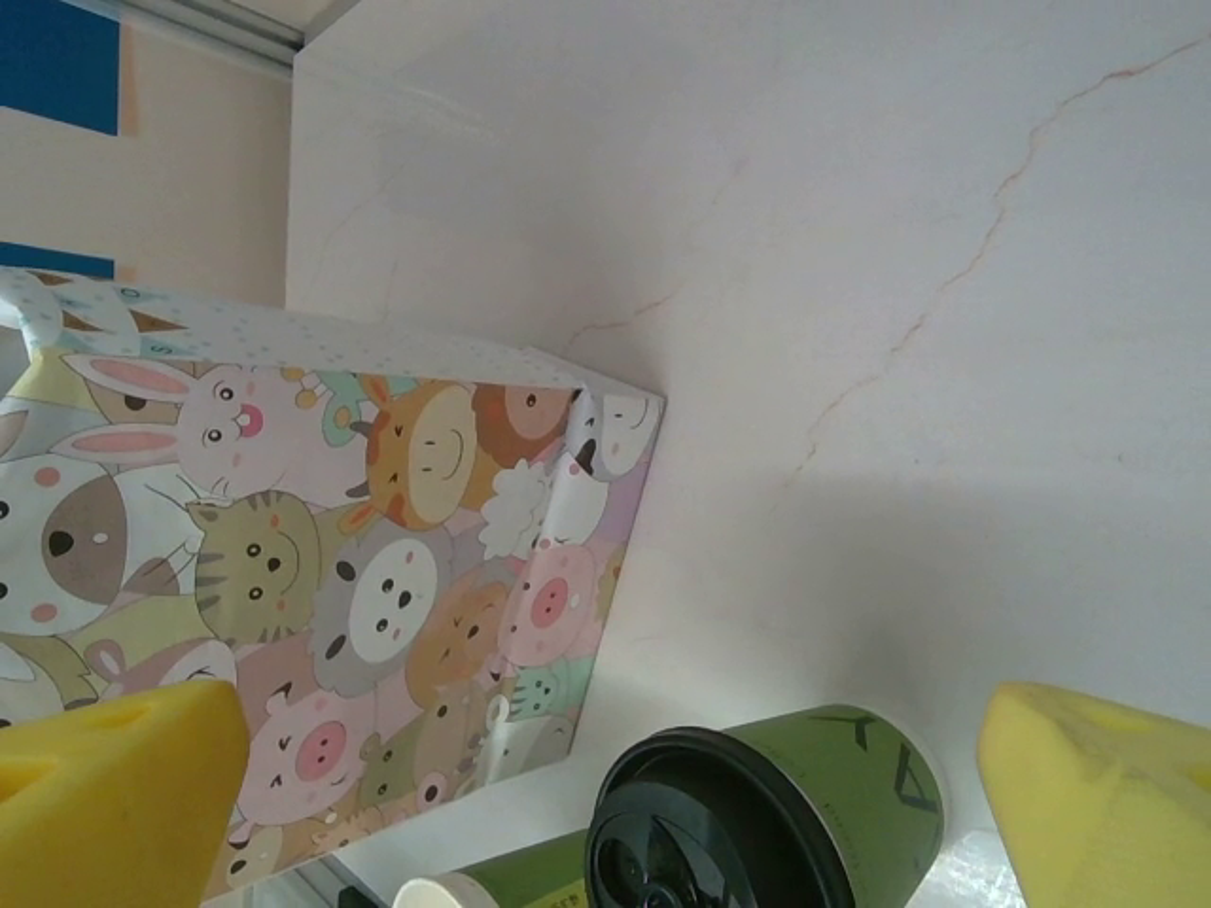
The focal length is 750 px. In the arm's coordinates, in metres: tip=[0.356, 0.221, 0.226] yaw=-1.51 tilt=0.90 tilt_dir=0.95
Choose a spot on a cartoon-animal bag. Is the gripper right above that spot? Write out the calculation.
Cartoon-animal bag: at (324, 570)
Going straight down, the gripper lands at: (1057, 580)
Gap right in the image ≈ -0.184 m
Gap up in the image ≈ 0.000 m
Image right, in the arm's axes = (cos(yaw), sin(yaw)) = (cos(-1.51), sin(-1.51)) = (0.061, -0.998)
Image up, in the arm's axes = (-sin(yaw), cos(yaw)) = (0.998, 0.061)
Move = gap right × image right + gap up × image up = -0.184 × (0.061, -0.998) + 0.000 × (0.998, 0.061) = (-0.011, 0.184) m
Goal = tip + move = (0.356, 0.221) + (-0.011, 0.184) = (0.345, 0.405) m
Distance to move = √((-0.011)² + 0.184²) = 0.184 m
Lined up (within 0.02 m)? 0.184 ≥ 0.02, so no
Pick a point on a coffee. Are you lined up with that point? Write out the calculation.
Coffee: at (814, 804)
Going straight down, the gripper lands at: (1057, 580)
Gap right in the image ≈ -0.039 m
Gap up in the image ≈ -0.058 m
Image right, in the arm's axes = (cos(yaw), sin(yaw)) = (cos(-1.51), sin(-1.51)) = (0.061, -0.998)
Image up, in the arm's axes = (-sin(yaw), cos(yaw)) = (0.998, 0.061)
Move = gap right × image right + gap up × image up = -0.039 × (0.061, -0.998) + (-0.058) × (0.998, 0.061) = (-0.060, 0.035) m
Goal = tip + move = (0.356, 0.221) + (-0.060, 0.035) = (0.296, 0.256) m
Distance to move = √((-0.060)² + 0.035²) = 0.069 m
Lined up (within 0.02 m)? 0.069 ≥ 0.02, so no
